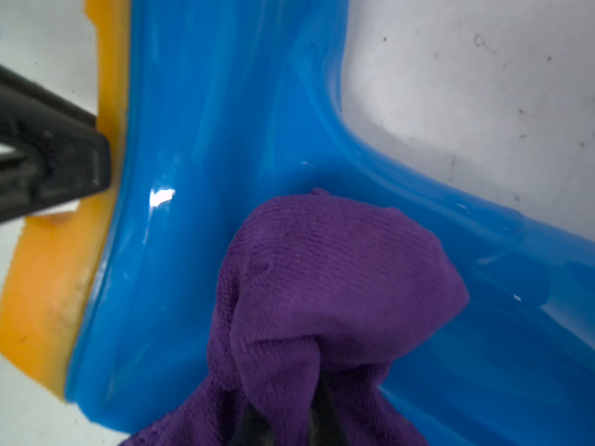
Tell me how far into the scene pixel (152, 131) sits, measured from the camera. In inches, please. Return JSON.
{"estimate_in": 2.7}
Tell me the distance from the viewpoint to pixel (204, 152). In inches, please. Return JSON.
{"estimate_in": 3.0}
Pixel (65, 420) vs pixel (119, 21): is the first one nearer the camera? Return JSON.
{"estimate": false}
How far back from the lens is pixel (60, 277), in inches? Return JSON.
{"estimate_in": 3.0}
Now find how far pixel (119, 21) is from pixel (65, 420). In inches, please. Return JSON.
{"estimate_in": 8.0}
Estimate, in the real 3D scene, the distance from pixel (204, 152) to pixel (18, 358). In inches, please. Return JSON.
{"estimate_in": 3.6}
